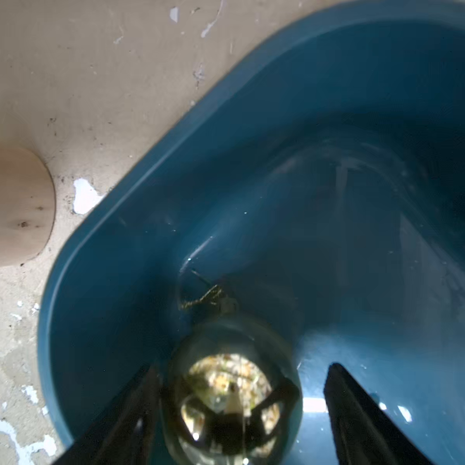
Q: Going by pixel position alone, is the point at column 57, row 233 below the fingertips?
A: no
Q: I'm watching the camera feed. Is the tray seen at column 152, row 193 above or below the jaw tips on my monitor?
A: above
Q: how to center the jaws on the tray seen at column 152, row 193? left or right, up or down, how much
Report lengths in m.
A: 0.030 left, then 0.060 up
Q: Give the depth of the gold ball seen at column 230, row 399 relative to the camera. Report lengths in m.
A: 0.084
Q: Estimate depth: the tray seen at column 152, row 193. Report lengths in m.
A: 0.086
